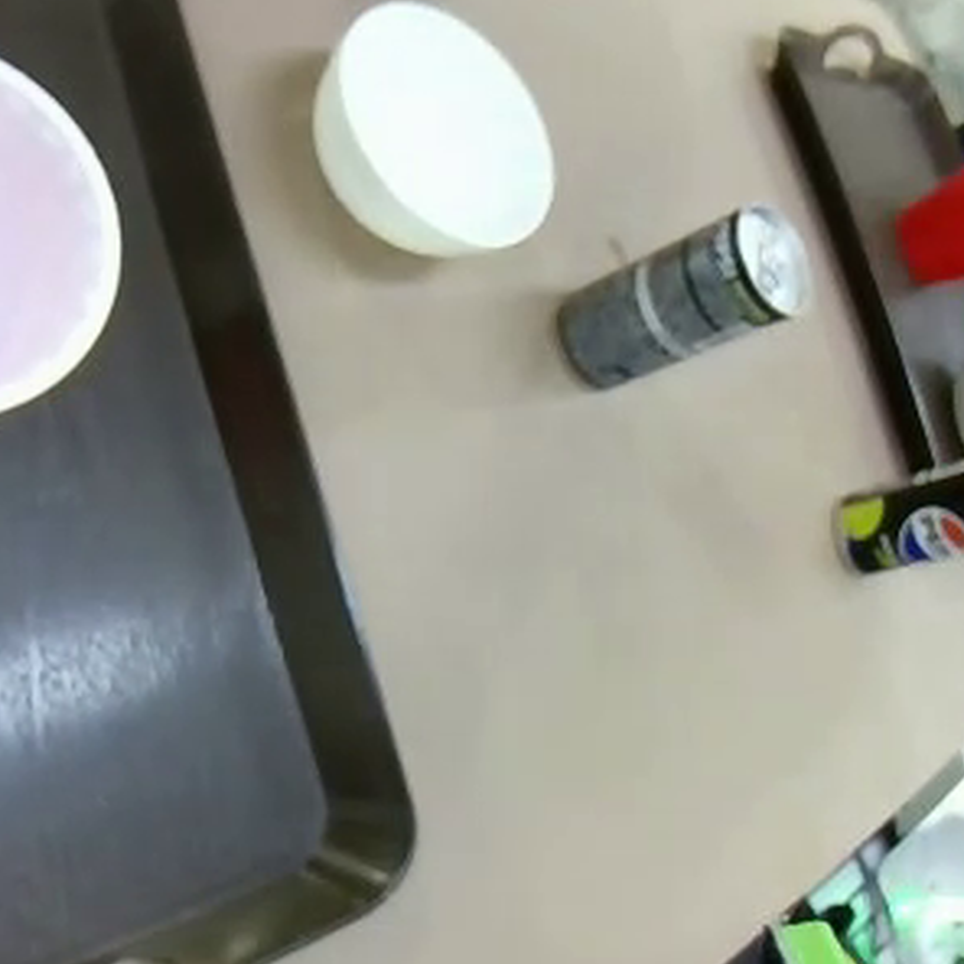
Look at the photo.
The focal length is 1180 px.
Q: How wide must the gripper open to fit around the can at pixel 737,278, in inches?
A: 1.9 inches
